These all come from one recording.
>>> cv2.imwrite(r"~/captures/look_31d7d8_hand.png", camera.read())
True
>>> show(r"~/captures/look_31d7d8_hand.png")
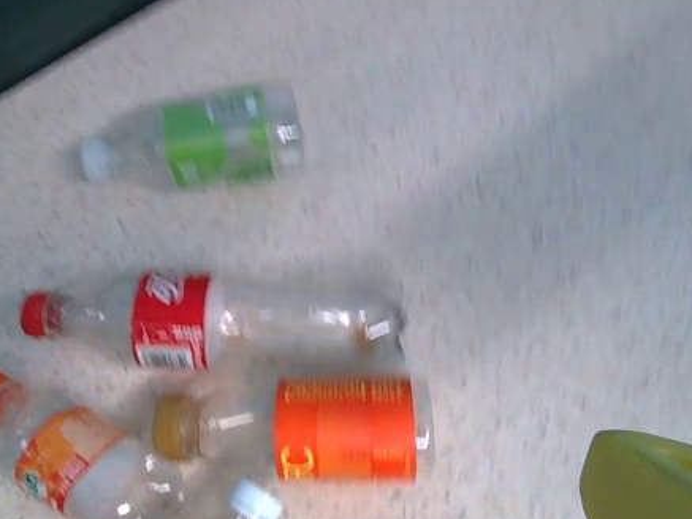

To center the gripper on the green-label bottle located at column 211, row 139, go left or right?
left

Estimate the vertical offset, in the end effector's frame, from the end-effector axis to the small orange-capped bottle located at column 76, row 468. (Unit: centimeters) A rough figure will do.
19 down

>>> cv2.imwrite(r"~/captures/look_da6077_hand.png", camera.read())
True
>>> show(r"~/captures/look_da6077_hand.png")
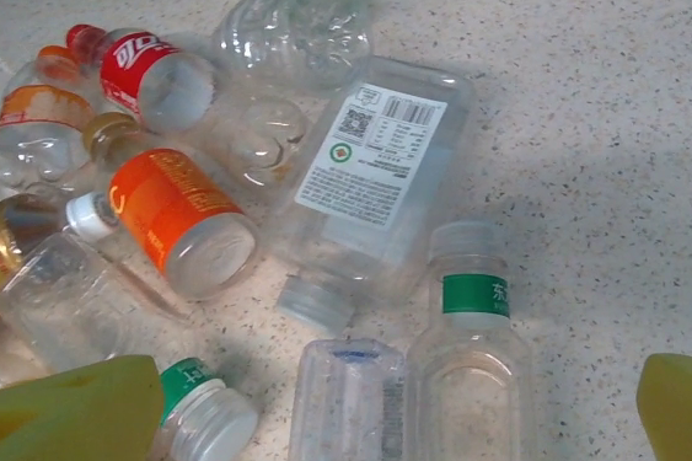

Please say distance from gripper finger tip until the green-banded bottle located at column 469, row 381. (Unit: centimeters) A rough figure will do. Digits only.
18

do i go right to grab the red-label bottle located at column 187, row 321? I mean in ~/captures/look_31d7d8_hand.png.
no

